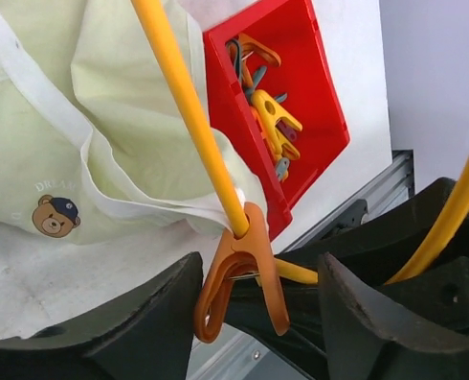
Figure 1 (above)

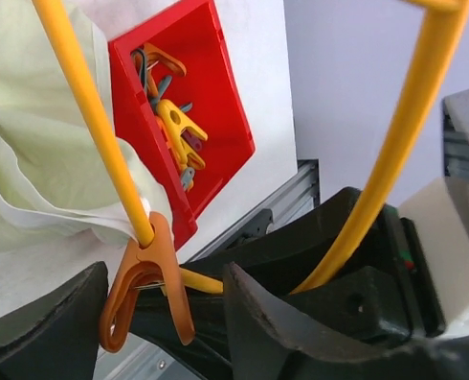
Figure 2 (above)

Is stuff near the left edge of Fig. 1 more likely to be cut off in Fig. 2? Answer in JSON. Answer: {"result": "yes"}
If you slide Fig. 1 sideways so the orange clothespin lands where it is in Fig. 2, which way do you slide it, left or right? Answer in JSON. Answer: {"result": "left"}
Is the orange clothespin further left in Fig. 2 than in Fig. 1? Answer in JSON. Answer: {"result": "yes"}
